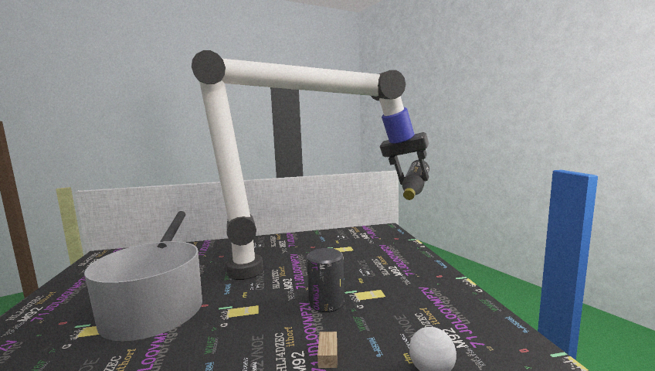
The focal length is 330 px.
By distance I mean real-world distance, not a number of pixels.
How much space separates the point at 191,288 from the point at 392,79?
0.652 meters

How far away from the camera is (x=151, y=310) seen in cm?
59.7

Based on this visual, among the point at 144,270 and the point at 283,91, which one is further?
the point at 283,91

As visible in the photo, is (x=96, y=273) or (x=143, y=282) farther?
(x=96, y=273)

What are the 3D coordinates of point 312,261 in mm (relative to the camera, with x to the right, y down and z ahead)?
(-29, 149, 648)

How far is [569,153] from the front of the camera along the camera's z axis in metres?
2.189

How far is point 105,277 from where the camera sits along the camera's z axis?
68.8cm

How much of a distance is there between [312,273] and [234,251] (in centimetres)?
26.4

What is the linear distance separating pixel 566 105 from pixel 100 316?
263.6cm

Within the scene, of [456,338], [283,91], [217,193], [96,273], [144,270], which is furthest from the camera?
[283,91]

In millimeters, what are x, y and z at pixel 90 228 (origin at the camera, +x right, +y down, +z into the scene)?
(-739, 134, 1035)

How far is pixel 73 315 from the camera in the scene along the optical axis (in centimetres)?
68.3

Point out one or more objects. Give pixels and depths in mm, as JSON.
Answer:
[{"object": "ball", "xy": [432, 350], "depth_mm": 465}, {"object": "can", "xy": [325, 279], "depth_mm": 645}, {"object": "bottle", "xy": [413, 180], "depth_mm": 905}, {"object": "block", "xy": [327, 349], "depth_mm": 521}]

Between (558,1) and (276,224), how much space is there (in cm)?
234.5

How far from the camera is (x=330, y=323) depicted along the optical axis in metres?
0.626

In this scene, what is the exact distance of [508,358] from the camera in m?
0.520

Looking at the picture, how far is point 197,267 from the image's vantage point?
26.93 inches

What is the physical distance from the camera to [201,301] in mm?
705
